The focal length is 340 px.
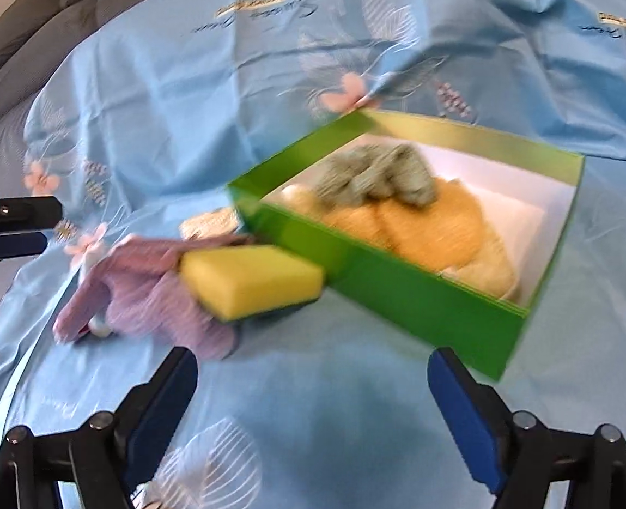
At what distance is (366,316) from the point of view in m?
0.238

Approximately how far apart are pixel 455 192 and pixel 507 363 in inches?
5.79

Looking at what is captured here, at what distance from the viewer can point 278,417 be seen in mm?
194

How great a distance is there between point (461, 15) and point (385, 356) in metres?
0.371

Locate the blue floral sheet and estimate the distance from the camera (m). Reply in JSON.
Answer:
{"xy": [315, 478], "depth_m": 0.158}

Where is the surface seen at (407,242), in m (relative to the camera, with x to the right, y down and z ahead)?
(0.065, -0.009, 0.224)

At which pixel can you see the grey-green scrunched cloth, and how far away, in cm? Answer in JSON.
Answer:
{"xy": [377, 175], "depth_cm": 22.9}

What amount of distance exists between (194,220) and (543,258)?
1.020ft

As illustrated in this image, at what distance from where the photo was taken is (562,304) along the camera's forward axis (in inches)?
7.85

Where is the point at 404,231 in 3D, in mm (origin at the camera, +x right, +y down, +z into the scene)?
(64, -16, 229)

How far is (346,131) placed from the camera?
1.248 feet

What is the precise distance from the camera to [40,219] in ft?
0.455

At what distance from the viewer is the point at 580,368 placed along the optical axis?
0.160 meters

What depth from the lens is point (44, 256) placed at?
1.562 feet

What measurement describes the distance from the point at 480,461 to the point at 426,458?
0.108m

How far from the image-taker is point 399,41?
1.057 feet

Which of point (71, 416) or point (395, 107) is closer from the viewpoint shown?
point (71, 416)

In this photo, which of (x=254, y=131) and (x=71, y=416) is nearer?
(x=71, y=416)

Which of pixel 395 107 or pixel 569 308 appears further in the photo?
pixel 395 107

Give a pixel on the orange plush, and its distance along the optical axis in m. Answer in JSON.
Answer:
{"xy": [429, 232], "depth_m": 0.227}
